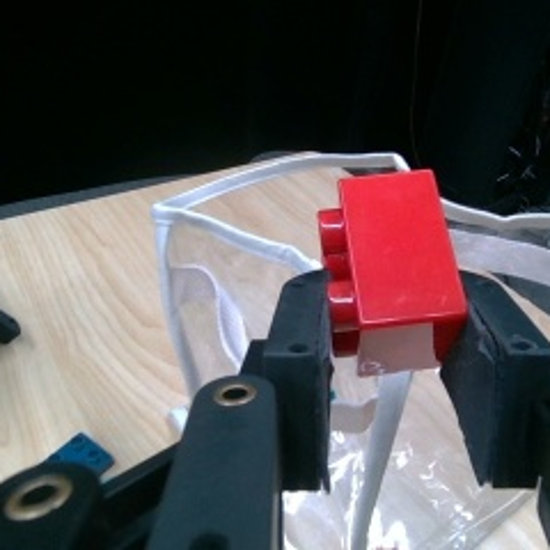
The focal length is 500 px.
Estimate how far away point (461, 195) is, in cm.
174.8
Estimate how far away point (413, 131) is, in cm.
173.7
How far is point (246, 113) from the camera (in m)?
1.60
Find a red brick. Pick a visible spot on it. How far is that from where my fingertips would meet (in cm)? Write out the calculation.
Where the fingertips would meet: pixel (386, 304), depth ~ 11.2 cm
Red brick: pixel (395, 266), depth ~ 9.4 cm
Ahead = object depth - fingertip depth = 9.4 - 11.2 = -1.8 cm
Right of the fingertips ~ 0.0 cm
Down from the fingertips ~ -0.8 cm
Total distance = sqrt(ahead**2 + right**2 + down**2) = sqrt((-1.8)**2 + 0.0**2 + (-0.8)**2) = 2.0 cm
